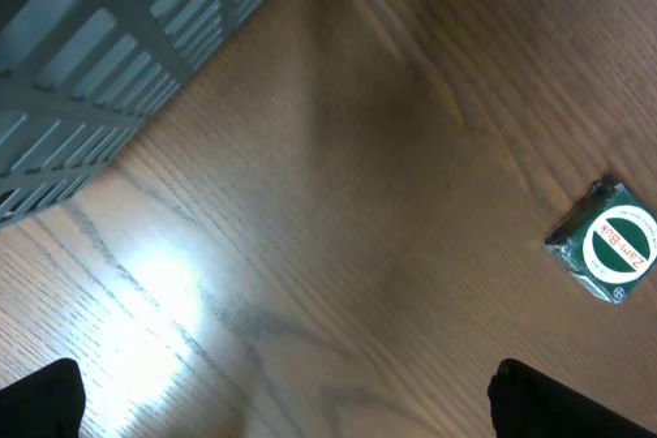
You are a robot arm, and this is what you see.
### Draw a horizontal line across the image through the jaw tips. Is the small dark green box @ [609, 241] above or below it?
Above

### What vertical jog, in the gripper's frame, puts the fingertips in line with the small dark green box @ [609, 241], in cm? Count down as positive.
6.3

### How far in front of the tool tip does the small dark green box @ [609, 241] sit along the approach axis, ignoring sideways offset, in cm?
19.6

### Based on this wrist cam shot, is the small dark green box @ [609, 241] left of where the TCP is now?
No

